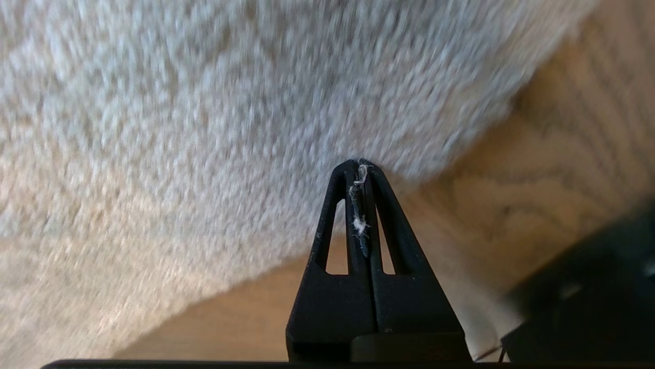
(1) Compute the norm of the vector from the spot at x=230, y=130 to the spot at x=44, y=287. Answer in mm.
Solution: Around 160 millimeters
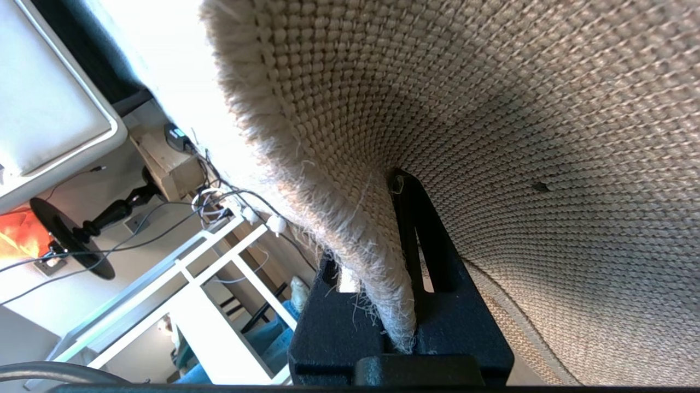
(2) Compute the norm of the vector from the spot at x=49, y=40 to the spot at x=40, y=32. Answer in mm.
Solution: Around 24 millimeters
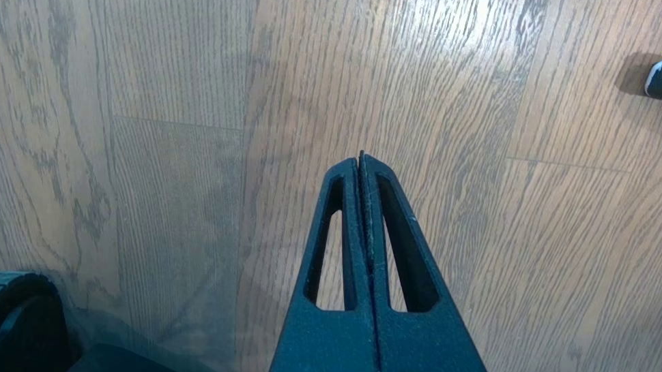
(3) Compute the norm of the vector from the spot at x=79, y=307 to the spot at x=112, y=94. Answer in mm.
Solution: Around 259 millimeters
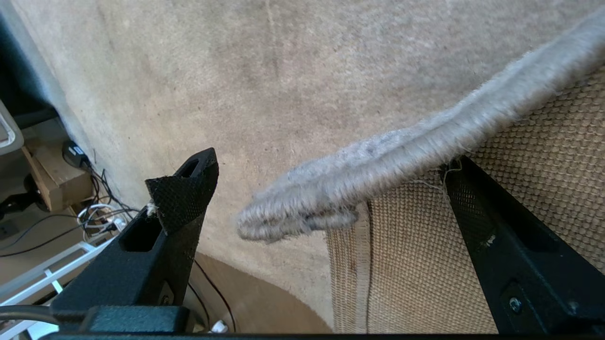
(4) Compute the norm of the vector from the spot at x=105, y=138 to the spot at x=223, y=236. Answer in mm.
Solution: Around 451 millimeters
